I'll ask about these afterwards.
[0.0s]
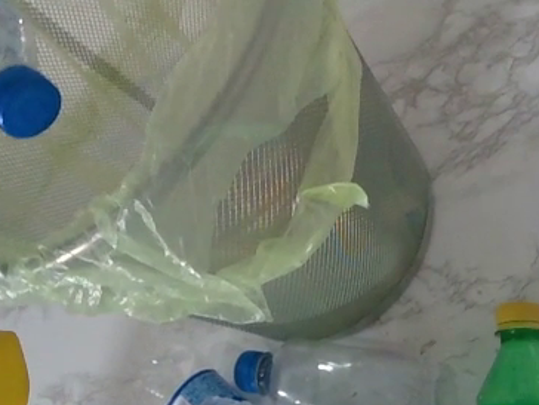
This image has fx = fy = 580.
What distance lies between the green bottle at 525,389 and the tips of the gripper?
28.9 cm in a straight line.
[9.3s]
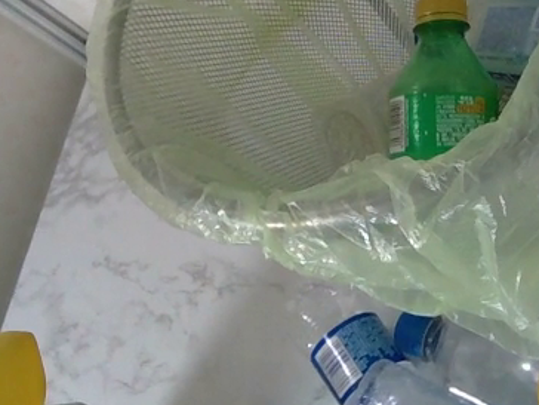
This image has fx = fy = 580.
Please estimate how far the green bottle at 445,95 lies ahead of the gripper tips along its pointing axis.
Around 22.1 cm to go.
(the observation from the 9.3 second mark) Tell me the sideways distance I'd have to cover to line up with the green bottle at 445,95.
Roughly 8.0 cm to the right.
